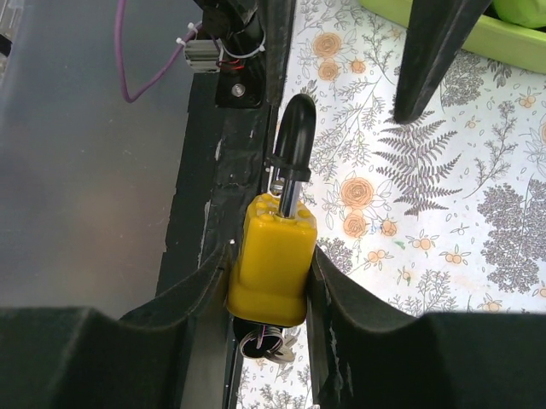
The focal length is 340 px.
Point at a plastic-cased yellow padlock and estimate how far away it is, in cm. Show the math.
Position in the image: (266, 294)
Endpoints: (264, 323), (279, 216)
Size in pixels = sqrt((279 - 264)^2 + (323 - 216)^2) = 108 px
Physical size ≈ 3.6 cm
Distance = focal length * physical size / size in pixels = 340 * 3.6 / 108 = 11.3 cm
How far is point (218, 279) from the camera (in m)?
0.103
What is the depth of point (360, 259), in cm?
39.7
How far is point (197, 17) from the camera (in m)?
0.523
